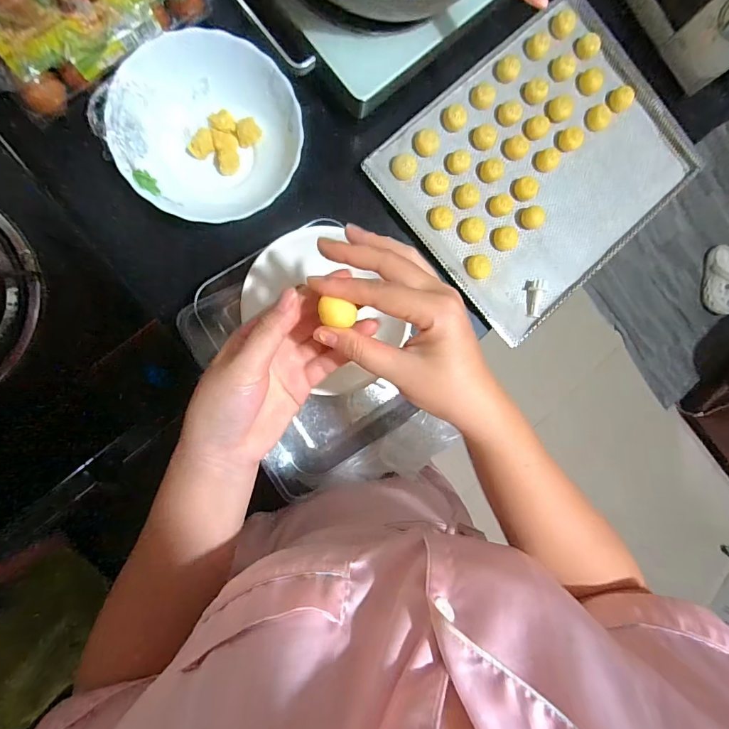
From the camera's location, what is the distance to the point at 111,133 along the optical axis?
0.431 meters

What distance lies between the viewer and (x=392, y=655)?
199 millimetres

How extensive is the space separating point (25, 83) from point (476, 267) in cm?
51.2

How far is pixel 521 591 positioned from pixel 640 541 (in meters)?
1.917

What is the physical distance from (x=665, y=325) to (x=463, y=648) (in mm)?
1774

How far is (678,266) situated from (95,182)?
184.9 cm

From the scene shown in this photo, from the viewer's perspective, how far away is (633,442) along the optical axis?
163.5cm

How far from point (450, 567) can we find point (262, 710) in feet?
0.384

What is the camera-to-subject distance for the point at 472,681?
0.601 feet

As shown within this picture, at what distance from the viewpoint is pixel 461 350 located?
0.252 m

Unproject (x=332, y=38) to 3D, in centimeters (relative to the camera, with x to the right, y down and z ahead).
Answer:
(-3.5, -37.3, 47.7)

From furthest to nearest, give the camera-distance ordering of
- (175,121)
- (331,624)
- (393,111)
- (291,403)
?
(393,111), (175,121), (291,403), (331,624)

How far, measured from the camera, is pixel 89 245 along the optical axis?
503 mm

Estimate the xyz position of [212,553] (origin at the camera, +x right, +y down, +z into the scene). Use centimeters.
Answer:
(-10.4, 13.1, 28.5)

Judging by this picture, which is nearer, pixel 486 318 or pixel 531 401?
pixel 486 318

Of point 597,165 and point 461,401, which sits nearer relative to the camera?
point 461,401

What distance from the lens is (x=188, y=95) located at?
47.1cm

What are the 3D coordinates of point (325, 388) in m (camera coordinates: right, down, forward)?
(-0.038, 0.025, 0.415)

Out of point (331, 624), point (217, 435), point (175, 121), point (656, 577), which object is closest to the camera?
point (331, 624)

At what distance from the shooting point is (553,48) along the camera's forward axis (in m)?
0.571

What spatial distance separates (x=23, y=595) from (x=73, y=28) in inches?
23.75

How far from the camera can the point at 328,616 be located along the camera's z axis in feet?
0.704

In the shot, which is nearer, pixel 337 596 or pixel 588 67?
pixel 337 596
